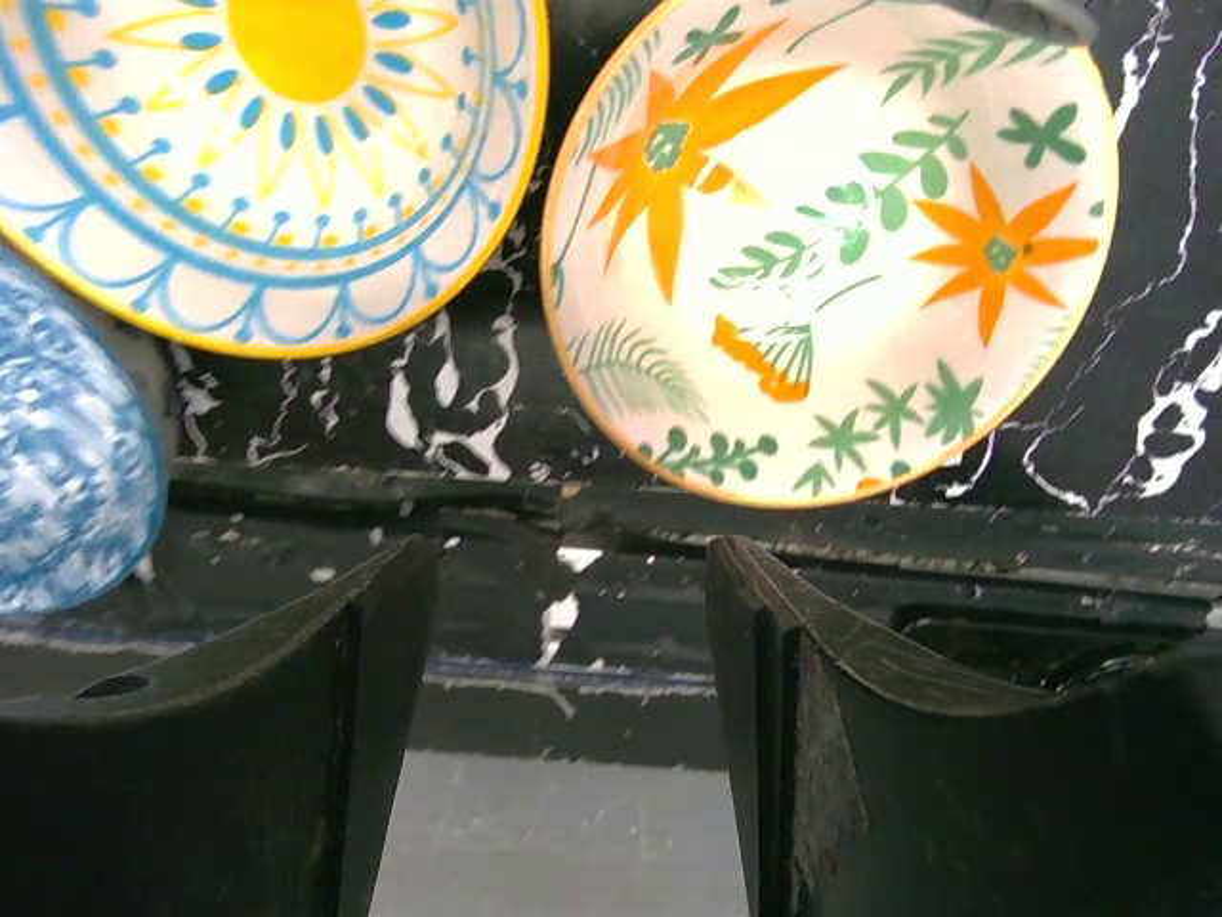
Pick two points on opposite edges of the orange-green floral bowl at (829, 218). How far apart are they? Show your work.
True span ≈ 12.1 cm
Edges: (541, 254), (1106, 254)
Span in the image = 1106 − 541 = 565 px
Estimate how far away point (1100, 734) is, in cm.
4.1
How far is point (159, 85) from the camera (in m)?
0.172
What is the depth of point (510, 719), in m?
0.316
